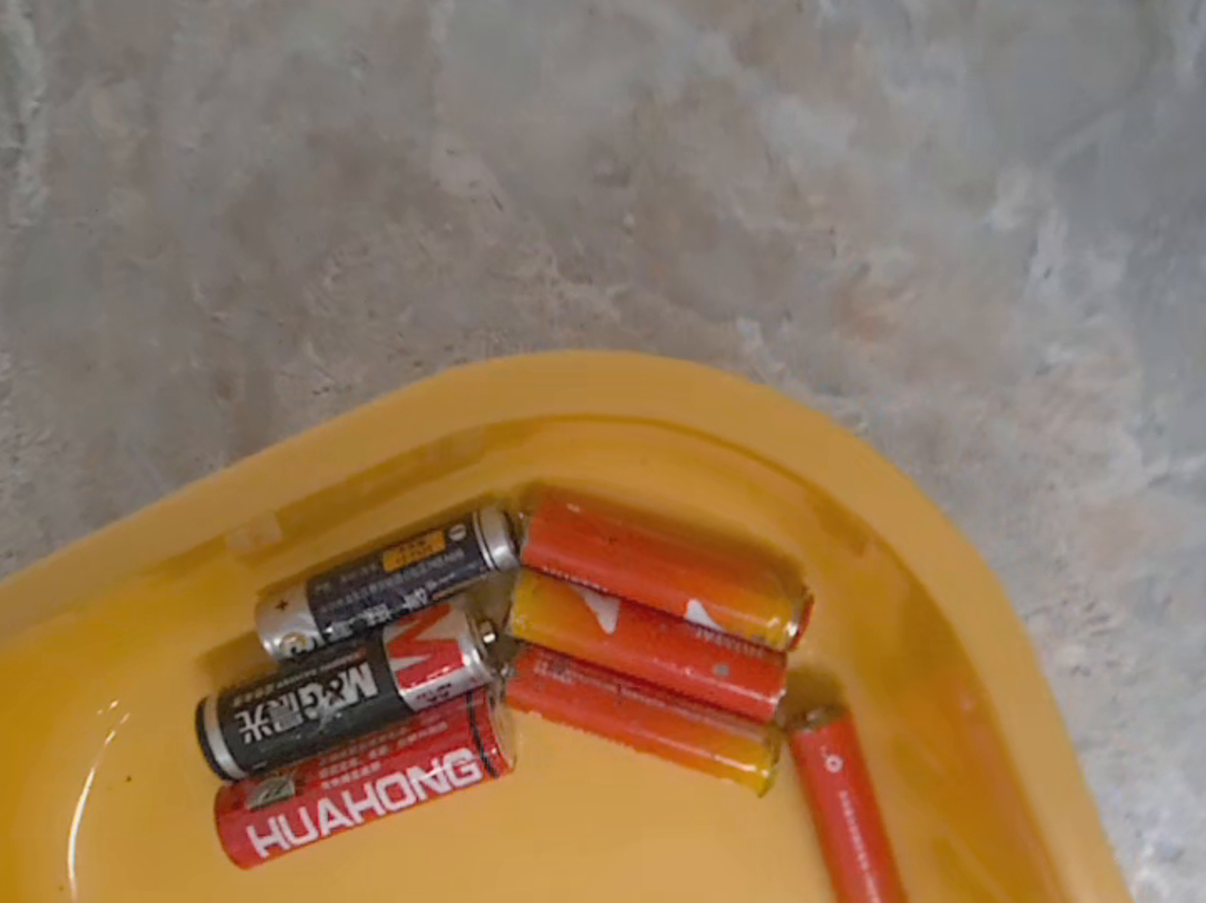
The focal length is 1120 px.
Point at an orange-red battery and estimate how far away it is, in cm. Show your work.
Position in the image: (604, 549)
Edge pixels: (526, 522), (807, 616)
Size in the image = sqrt((807 - 526)**2 + (616 - 522)**2) = 296 px
Actual size ~ 4.3 cm
Distance from the camera = focal length * actual size / size in the image = 1120 * 4.3 / 296 = 16.3 cm
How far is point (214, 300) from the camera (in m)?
0.177
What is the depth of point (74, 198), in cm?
17.6
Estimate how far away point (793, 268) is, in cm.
16.6
